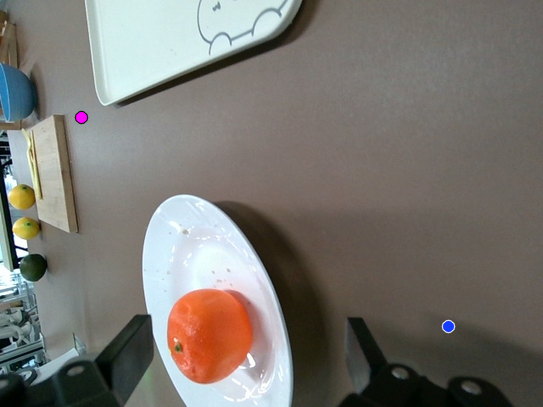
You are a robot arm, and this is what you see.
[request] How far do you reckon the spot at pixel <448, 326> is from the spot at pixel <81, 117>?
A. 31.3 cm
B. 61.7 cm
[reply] B
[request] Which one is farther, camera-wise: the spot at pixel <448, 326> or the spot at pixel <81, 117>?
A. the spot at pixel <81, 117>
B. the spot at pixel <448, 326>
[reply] A
